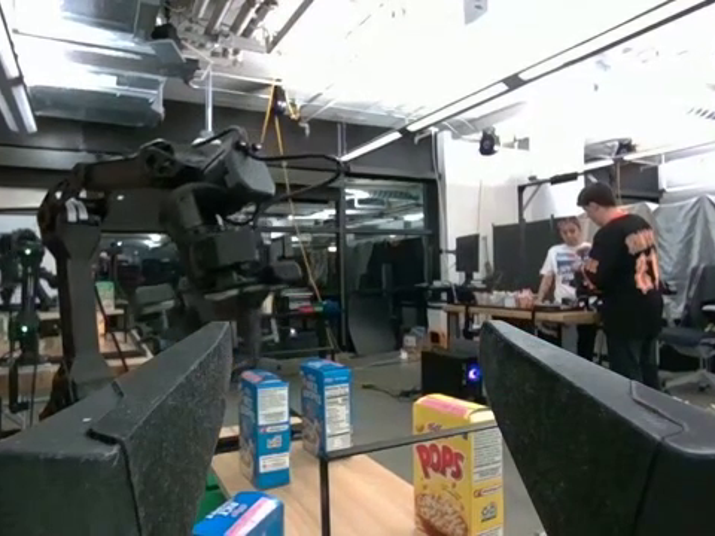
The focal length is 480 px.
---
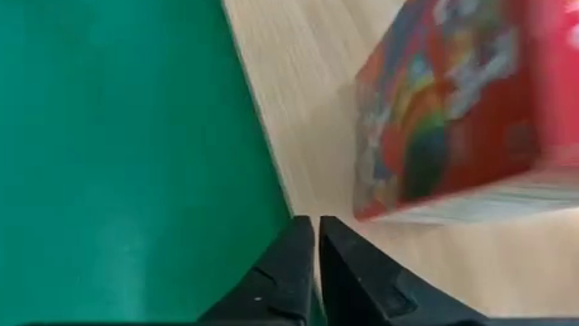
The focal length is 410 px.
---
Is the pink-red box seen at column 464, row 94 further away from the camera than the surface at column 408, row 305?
yes
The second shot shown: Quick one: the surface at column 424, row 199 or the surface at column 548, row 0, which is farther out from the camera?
the surface at column 424, row 199
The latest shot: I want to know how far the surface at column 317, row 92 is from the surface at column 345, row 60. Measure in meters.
0.02 m
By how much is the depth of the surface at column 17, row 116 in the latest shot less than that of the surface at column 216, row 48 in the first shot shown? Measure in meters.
3.23 m
